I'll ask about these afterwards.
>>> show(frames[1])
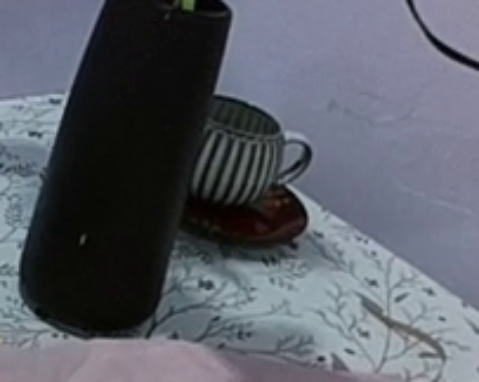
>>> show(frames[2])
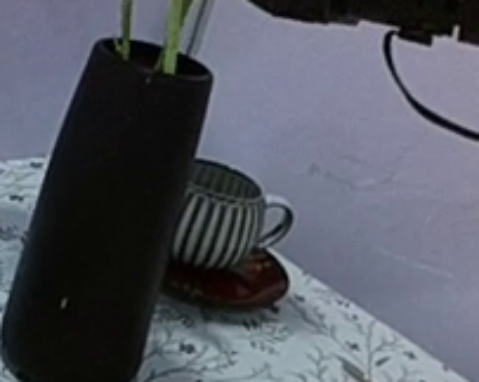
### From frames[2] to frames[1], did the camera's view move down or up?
Down.

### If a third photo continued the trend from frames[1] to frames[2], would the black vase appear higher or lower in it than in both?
Lower.

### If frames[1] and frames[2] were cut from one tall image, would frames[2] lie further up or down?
Up.

